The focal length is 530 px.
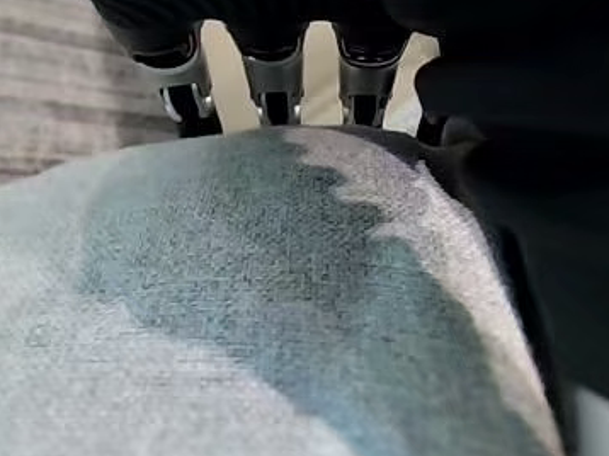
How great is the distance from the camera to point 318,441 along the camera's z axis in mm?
69

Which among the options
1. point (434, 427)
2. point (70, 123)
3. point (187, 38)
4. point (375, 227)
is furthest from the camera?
point (70, 123)

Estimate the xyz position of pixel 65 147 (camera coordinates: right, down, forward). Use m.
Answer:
(-0.154, -0.051, 0.365)

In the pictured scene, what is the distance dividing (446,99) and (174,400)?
55 mm

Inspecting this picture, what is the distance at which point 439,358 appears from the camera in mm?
75

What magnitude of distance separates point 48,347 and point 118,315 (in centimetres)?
1.1

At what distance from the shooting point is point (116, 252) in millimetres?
93

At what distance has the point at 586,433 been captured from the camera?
0.205 feet

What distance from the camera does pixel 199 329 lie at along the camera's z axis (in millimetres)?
83

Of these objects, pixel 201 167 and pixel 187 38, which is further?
pixel 187 38

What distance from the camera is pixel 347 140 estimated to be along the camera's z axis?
4.16 inches

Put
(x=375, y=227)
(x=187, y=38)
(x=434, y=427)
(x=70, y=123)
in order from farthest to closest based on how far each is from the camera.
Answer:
(x=70, y=123) > (x=187, y=38) > (x=375, y=227) > (x=434, y=427)

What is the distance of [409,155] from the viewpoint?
101mm

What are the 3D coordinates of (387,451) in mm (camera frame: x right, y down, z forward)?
(11, 29, 67)

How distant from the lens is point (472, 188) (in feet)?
0.232

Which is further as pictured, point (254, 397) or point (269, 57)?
point (269, 57)

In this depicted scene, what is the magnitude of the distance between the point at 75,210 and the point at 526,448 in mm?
86

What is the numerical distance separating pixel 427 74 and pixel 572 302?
3.6 centimetres

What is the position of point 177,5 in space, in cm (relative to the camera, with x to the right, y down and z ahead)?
(-2.3, -4.1, 10.4)

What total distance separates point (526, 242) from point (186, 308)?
0.051 metres

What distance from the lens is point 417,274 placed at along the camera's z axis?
83mm

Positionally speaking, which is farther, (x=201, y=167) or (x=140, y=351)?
(x=201, y=167)
